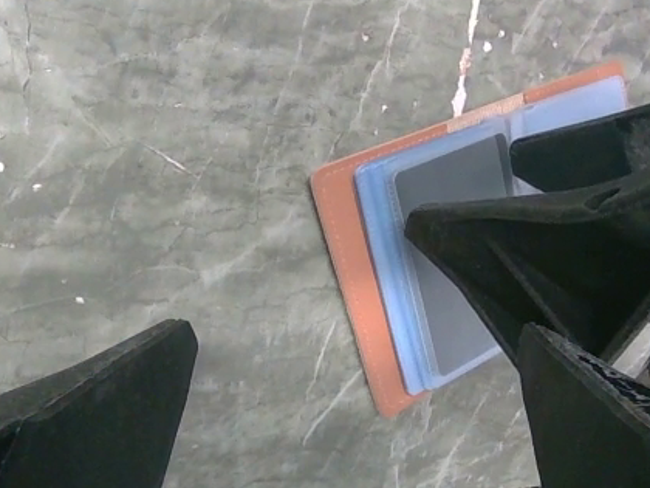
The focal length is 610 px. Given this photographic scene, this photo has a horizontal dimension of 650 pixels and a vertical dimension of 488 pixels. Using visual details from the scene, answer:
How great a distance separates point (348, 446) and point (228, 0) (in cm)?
17.0

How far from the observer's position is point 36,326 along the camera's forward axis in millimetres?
189

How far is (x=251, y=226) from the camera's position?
0.211 metres

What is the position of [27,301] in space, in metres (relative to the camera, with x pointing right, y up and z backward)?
(-0.088, -0.017, -0.187)

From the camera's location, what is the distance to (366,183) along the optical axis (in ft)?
0.735

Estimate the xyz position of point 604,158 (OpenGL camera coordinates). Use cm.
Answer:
(10.2, 3.1, -21.5)

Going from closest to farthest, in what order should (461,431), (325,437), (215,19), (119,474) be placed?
(119,474)
(215,19)
(325,437)
(461,431)

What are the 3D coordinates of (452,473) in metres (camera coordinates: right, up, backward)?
(0.058, -0.104, -0.268)

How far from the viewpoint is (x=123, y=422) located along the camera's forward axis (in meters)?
0.113

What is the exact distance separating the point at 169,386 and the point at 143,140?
8.8 centimetres

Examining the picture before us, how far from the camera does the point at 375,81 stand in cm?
22.0

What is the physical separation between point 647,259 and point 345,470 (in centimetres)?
15.5

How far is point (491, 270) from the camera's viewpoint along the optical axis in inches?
7.10

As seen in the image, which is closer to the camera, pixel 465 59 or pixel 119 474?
pixel 119 474

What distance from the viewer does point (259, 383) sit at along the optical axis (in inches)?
8.74

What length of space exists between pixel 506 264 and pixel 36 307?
14.1 cm

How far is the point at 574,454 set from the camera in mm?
107

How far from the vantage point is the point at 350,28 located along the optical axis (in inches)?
8.38

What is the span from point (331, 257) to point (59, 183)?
0.303ft

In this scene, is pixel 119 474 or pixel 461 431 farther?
pixel 461 431

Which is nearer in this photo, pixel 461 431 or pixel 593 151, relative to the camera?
pixel 593 151

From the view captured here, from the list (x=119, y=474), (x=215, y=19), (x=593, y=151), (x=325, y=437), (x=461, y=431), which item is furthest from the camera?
(x=461, y=431)

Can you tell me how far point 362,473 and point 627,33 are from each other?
0.744ft
